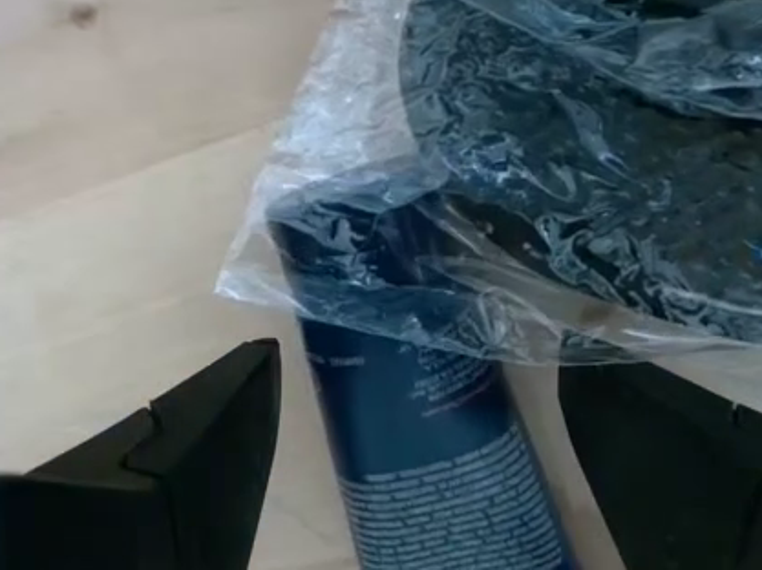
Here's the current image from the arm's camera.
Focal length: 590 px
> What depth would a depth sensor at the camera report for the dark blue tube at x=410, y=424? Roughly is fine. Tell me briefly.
10 cm.
